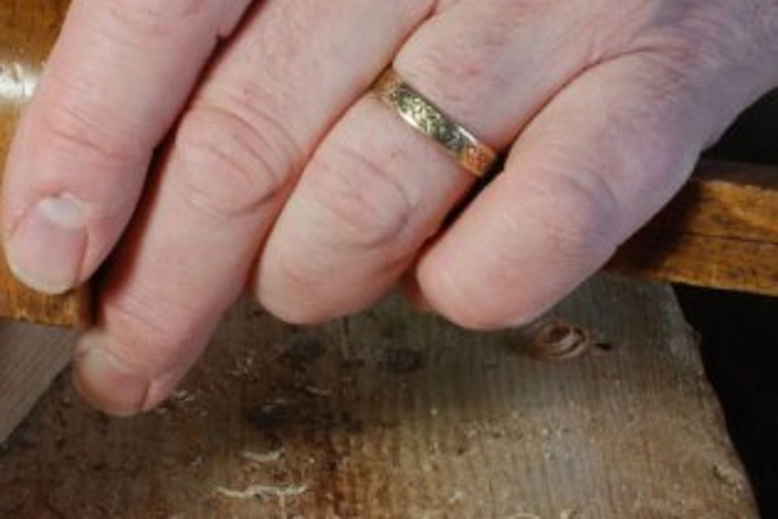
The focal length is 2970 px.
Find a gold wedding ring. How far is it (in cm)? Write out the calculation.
Location: (435, 124)
Edges: (379, 77), (490, 169)
Size in pixels = sqrt((490 - 379)**2 + (169 - 77)**2) = 144 px
Real size ~ 2.2 cm
Distance from the camera = focal length * real size / size in pixels = 2970 * 2.2 / 144 = 45.4 cm
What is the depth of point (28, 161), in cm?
46.1
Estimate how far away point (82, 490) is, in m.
0.511
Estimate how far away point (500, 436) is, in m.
0.529
